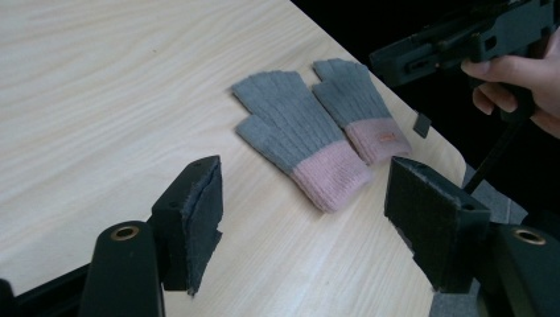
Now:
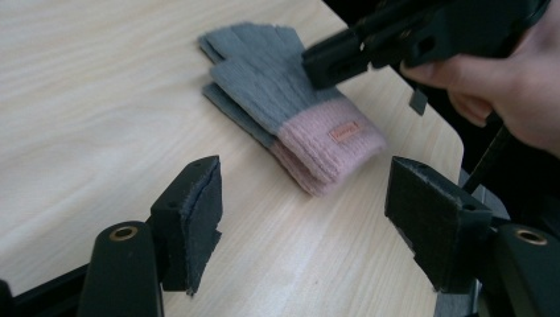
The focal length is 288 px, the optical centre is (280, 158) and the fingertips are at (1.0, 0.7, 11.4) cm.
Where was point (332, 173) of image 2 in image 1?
[341, 192]
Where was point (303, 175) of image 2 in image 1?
[317, 195]
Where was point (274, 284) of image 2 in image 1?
[293, 283]
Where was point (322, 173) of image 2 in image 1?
[333, 193]
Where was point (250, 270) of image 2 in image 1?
[275, 272]
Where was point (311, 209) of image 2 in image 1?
[323, 224]
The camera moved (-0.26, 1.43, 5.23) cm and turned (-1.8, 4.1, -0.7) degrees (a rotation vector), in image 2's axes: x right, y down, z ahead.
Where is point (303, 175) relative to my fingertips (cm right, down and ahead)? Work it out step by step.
In image 1: (317, 195)
Lens distortion: small, but the shift is too small to rely on once the turn is undone
Depth ≈ 19.6 cm
Right of the camera = (x - centre x) · depth / focal length = (303 - 280) · 19.6 / 288 = 1.6 cm
Down from the camera = (y - centre y) · depth / focal length = (175 - 158) · 19.6 / 288 = 1.2 cm
From the fingertips = (right, down, depth) - fingertips = (1.6, 1.2, 19.6) - (1.0, 0.7, 11.4) = (0.6, 0.5, 8.2) cm
Between the fingers? no
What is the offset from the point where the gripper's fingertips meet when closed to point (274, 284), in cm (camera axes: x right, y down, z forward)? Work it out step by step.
In image 1: (293, 283)
Lens distortion: small, but the shift is too small to rely on once the turn is undone
Depth ≈ 16.7 cm
Right of the camera = (x - centre x) · depth / focal length = (274 - 280) · 16.7 / 288 = -0.3 cm
Down from the camera = (y - centre y) · depth / focal length = (284 - 158) · 16.7 / 288 = 7.3 cm
From the fingertips = (right, down, depth) - fingertips = (-0.3, 7.3, 16.7) - (1.0, 0.7, 11.4) = (-1.3, 6.6, 5.3) cm
Between the fingers? no
